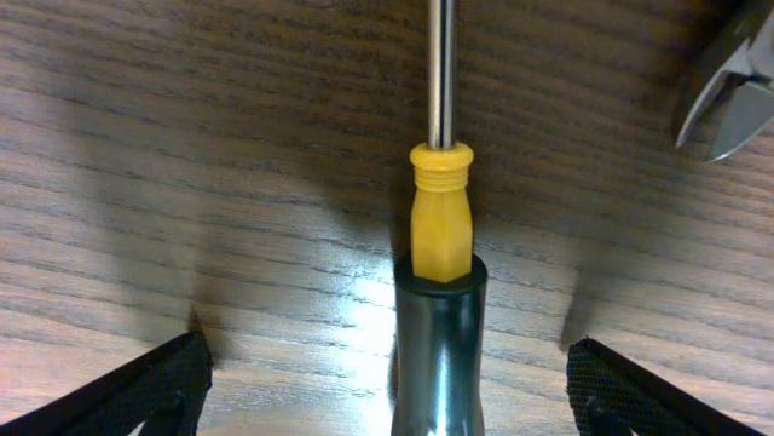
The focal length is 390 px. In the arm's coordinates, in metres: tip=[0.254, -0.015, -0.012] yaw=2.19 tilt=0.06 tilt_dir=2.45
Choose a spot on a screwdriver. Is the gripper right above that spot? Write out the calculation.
Screwdriver: pixel (442, 274)
Spot straight below the gripper: (384, 349)
Error right in the picture ~ 0.010 m
Error up in the picture ~ 0.031 m
Picture right, in the arm's axes = (cos(yaw), sin(yaw)) = (cos(2.19), sin(2.19)) = (-0.580, 0.814)
Picture up, in the arm's axes = (-sin(yaw), cos(yaw)) = (-0.814, -0.580)
Move = error right * picture right + error up * picture up = 0.010 * (-0.580, 0.814) + 0.031 * (-0.814, -0.580) = (-0.031, -0.010) m
New position = tip + move = (0.254, -0.015) + (-0.031, -0.010) = (0.223, -0.025) m
Distance to move = sqrt((-0.031)**2 + (-0.010)**2) = 0.033 m
Lined up (within 0.02 m)? 0.033 >= 0.02, so no
